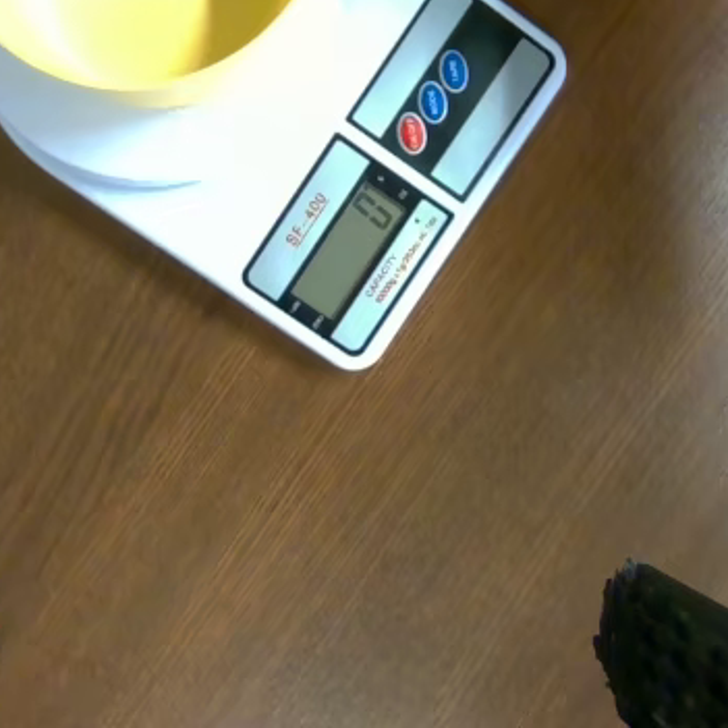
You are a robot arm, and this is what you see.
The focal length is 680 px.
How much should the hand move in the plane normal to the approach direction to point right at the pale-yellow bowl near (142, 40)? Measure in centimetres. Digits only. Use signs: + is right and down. [-5.7, -6.8]
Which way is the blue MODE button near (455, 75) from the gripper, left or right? right
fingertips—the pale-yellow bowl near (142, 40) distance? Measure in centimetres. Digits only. 21.5
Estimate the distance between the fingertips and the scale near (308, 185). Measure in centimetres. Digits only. 19.0
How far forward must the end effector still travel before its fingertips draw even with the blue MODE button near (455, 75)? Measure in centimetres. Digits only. 20.9
